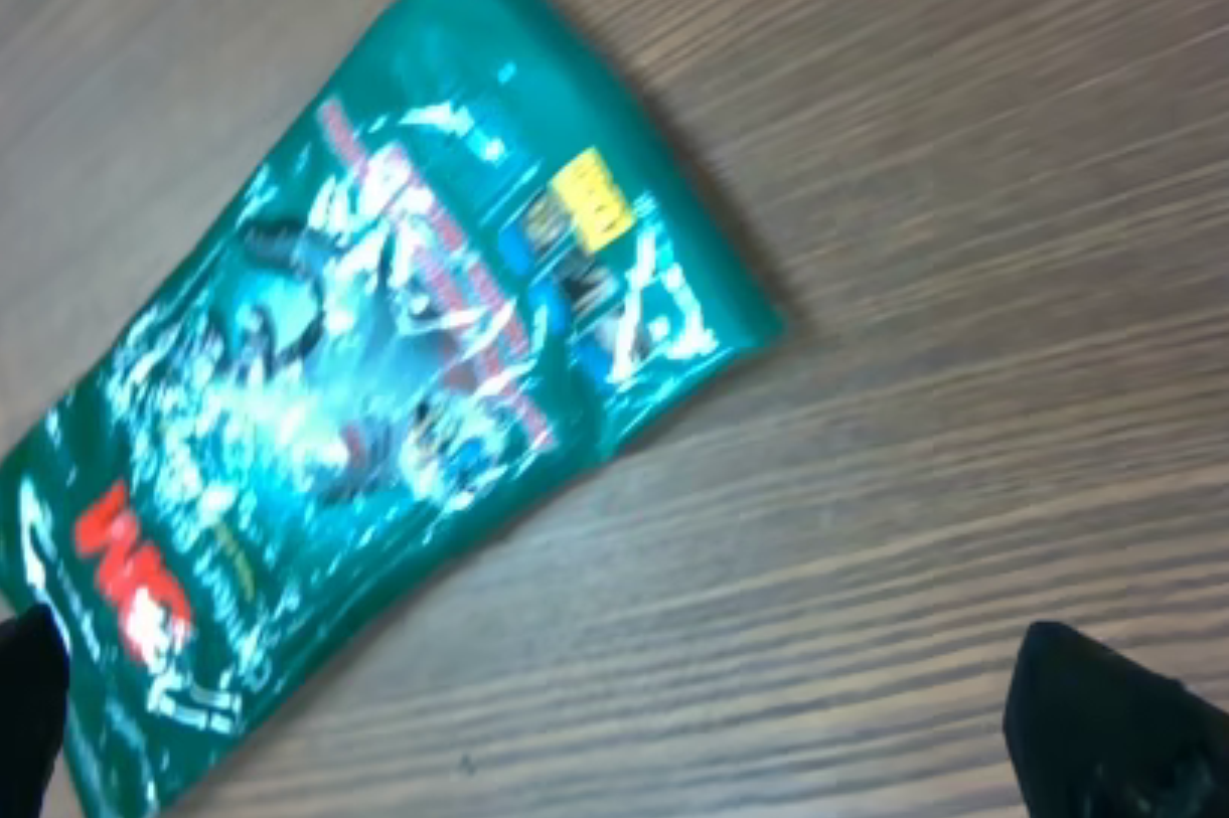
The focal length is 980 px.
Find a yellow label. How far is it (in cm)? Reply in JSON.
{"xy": [584, 185], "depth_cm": 22.8}
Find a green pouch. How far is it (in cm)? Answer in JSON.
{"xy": [457, 297], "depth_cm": 24.8}
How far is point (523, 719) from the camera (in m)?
0.26
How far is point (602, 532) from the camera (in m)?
0.25
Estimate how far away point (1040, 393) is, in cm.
19.5
